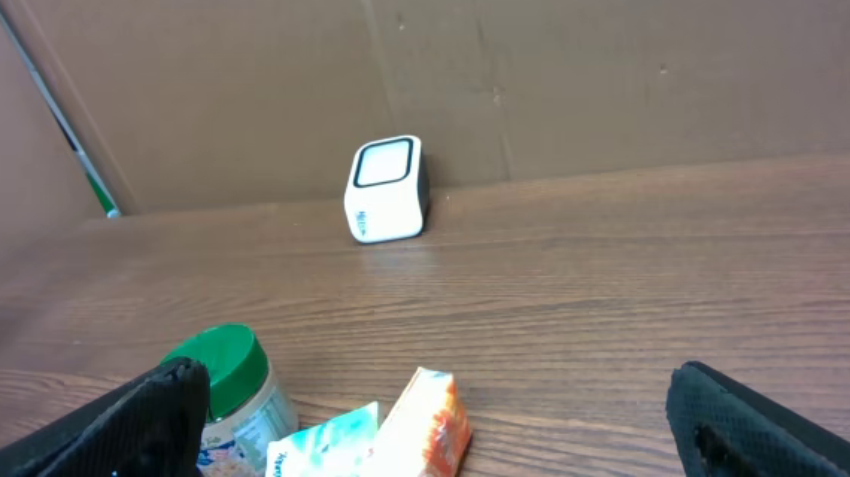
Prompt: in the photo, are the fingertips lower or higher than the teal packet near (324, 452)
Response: Higher.

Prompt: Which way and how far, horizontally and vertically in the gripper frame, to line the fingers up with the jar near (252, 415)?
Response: 4.4 inches to the left, 6.2 inches down.

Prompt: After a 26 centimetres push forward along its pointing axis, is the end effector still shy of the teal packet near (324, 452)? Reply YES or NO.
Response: NO.

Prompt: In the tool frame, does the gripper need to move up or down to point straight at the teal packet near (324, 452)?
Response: Down.

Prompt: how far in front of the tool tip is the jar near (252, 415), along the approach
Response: 5.3 inches.

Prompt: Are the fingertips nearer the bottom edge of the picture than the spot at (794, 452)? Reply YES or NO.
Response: NO.

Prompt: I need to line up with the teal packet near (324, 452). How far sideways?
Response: 2.7 inches to the left.

